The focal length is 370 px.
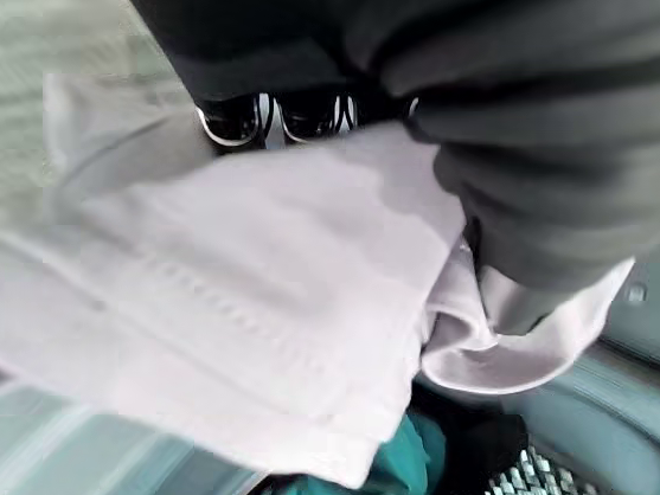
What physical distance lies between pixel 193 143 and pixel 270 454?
98 millimetres

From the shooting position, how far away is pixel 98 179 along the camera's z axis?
13.1 centimetres

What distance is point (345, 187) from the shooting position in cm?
8.8

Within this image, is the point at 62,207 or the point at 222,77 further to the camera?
the point at 62,207

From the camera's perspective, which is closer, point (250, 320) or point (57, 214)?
point (250, 320)

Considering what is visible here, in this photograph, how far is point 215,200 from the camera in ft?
0.309

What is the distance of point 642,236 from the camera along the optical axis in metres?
0.062

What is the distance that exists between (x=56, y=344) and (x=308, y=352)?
6.6 cm

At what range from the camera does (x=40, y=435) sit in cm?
23.0

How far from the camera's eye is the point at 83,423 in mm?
234

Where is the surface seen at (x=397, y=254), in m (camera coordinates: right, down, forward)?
(0.016, 0.002, 0.086)

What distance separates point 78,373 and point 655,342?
0.281 meters

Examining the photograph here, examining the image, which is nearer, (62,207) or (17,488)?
(62,207)

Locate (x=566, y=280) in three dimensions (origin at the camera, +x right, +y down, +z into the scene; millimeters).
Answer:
(49, 7, 74)

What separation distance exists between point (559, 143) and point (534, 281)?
35 mm

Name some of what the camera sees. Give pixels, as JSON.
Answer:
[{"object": "pale lilac garment", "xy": [239, 291]}]

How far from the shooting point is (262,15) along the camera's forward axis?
64 millimetres

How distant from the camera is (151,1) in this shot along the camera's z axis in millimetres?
66
